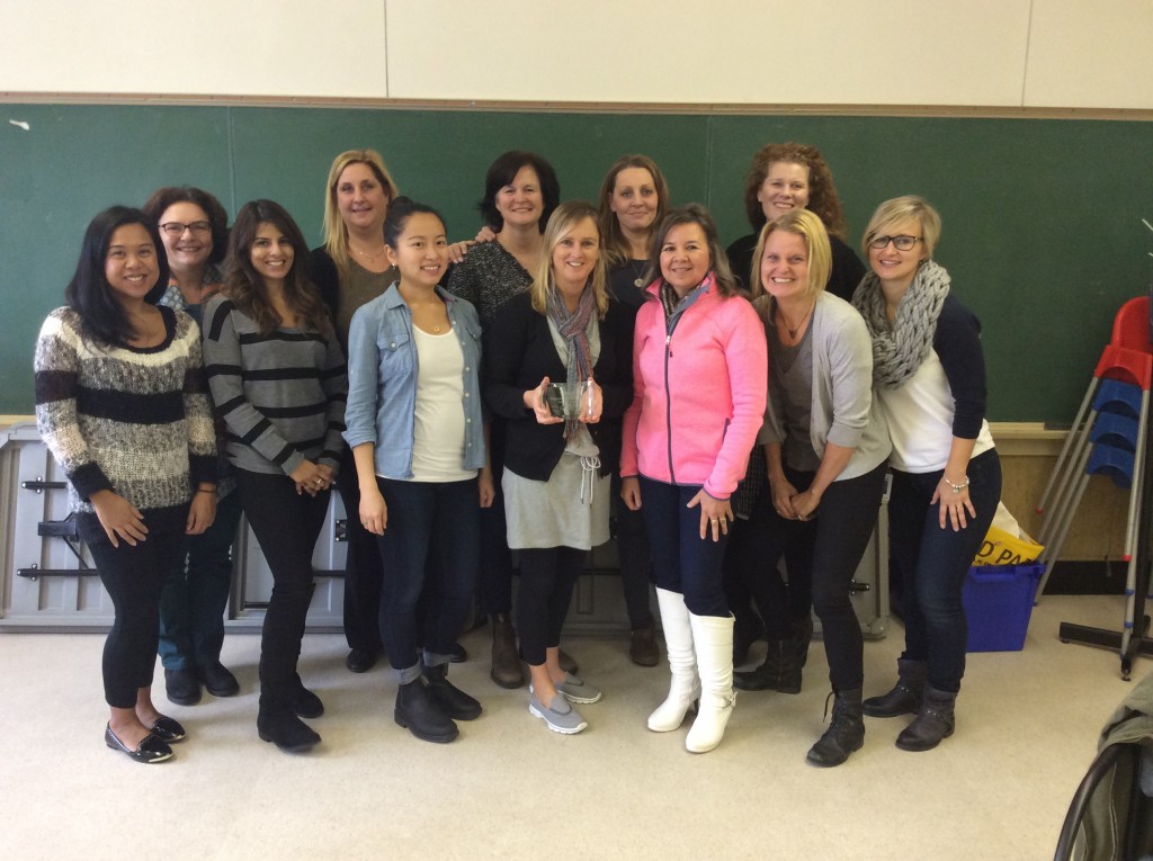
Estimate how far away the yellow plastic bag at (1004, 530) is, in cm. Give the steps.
Edge pixels: (979, 550), (1043, 550)
Real span ~ 24.4 cm
Apparent span = 1043 - 979 = 64 px
Focal length ~ 810 px
Depth = focal length * real span / apparent span = 810 * 24.4 / 64 = 308.8 cm
